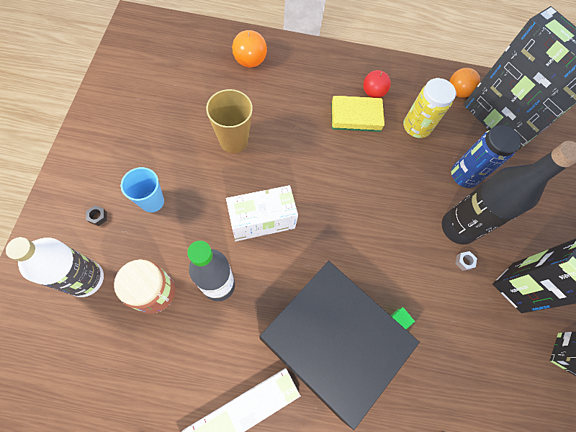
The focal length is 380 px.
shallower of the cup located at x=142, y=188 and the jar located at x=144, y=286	The jar
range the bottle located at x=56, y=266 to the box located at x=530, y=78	88.0 cm
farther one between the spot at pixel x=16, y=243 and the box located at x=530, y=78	The box located at x=530, y=78
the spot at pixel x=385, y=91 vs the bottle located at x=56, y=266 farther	The spot at pixel x=385, y=91
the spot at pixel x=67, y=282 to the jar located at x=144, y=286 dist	11.9 cm
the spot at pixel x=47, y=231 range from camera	71.8 cm
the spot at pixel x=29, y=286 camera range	68.1 cm
